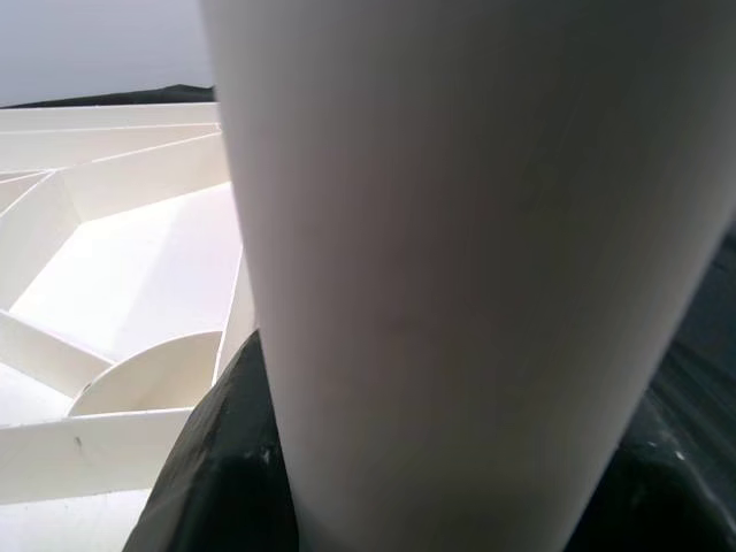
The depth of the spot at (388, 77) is 1.7 inches.
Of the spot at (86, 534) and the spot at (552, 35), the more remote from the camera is the spot at (86, 534).
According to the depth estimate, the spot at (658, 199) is 1.8 inches from the camera.
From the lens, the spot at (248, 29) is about 1.8 inches away.
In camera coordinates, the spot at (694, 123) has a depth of 1.7 inches.
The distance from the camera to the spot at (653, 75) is 1.6 inches.
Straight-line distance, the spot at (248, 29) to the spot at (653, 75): 1.5 inches.
